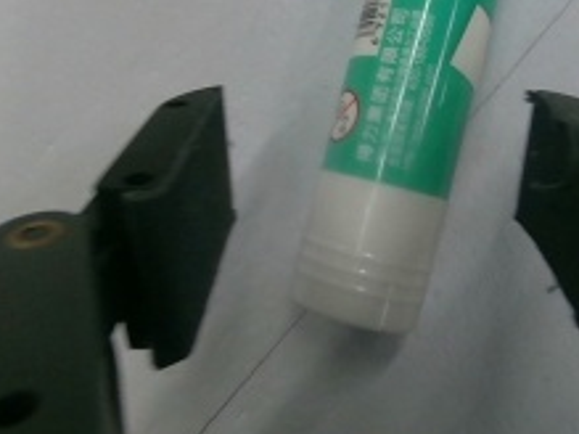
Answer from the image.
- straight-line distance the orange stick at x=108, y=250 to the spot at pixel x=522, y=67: orange stick not found
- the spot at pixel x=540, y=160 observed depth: 0.091 m
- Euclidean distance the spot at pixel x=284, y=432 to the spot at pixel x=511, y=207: 0.068 m
